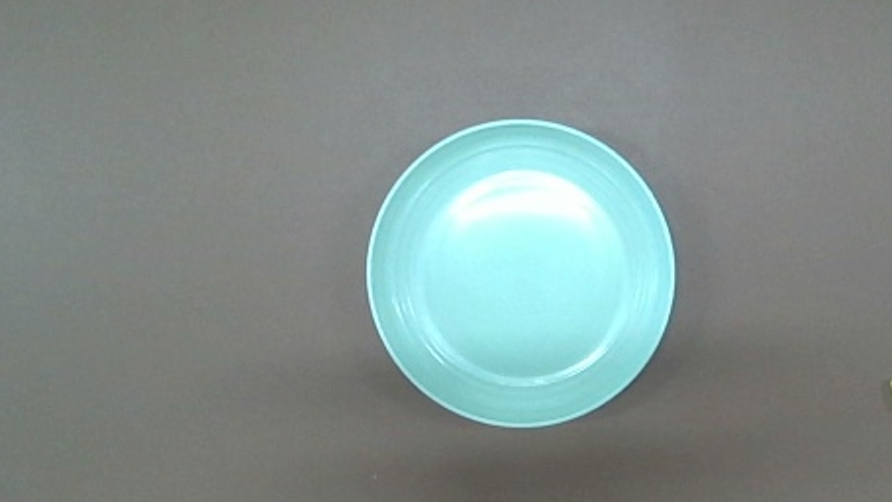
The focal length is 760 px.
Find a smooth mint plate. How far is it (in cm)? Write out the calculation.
Position in the image: (524, 251)
Edges: (412, 165), (628, 382)
Apparent size = sqrt((628 - 412)^2 + (382 - 165)^2) = 306 px
Physical size ≈ 19.6 cm
Depth = focal length * physical size / apparent size = 760 * 19.6 / 306 = 48.7 cm
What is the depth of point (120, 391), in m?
0.52
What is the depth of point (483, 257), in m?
0.50
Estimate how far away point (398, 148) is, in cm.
50.2
